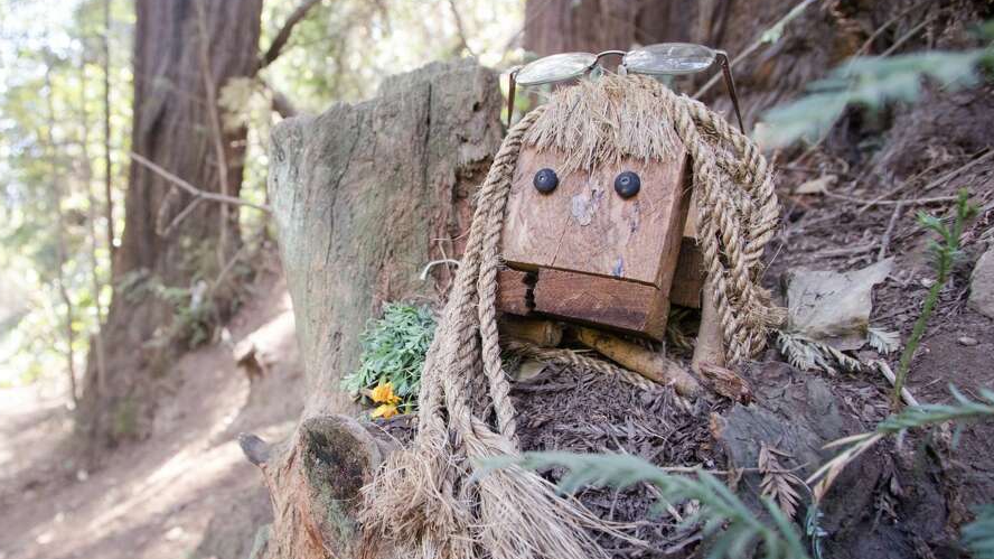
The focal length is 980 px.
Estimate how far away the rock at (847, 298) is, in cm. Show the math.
Opposite edges: (788, 277), (887, 277)
True size ≈ 6.4 cm
Size in pixels = 887 − 788 = 99 px
Depth = focal length × true size / size in pixels = 980 × 6.4 / 99 = 63.4 cm
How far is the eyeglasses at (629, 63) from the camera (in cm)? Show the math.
Opposite edges: (508, 81), (736, 88)
True size ≈ 14.0 cm
Size in pixels = √((736 − 508)² + (88 − 81)²) = 228 px
Depth = focal length × true size / size in pixels = 980 × 14.0 / 228 = 60.2 cm
